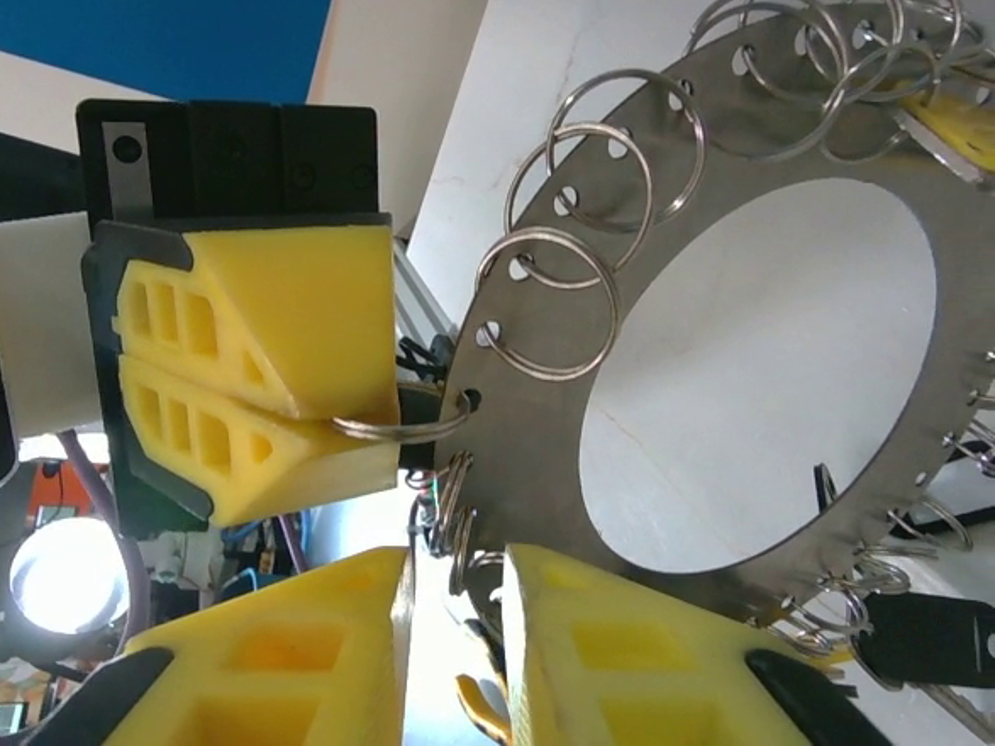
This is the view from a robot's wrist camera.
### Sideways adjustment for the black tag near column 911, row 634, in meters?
0.124 meters right.

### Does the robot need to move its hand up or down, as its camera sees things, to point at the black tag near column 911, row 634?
Down.

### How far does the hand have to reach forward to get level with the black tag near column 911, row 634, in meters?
About 0.057 meters.

